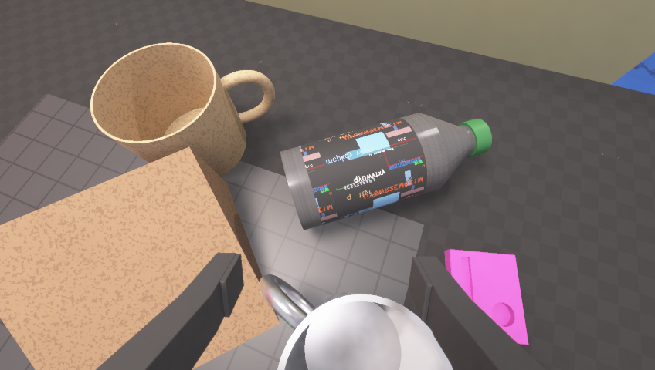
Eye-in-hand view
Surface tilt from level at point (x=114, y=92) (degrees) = 90
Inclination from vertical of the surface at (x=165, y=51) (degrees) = 0
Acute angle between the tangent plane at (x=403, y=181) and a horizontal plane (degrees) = 52
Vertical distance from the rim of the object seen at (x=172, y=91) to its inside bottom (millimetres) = 76
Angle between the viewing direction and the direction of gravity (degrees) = 21
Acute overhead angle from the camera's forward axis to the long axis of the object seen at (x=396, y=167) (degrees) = 77
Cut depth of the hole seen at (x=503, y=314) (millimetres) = 6
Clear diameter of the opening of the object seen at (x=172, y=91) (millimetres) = 88
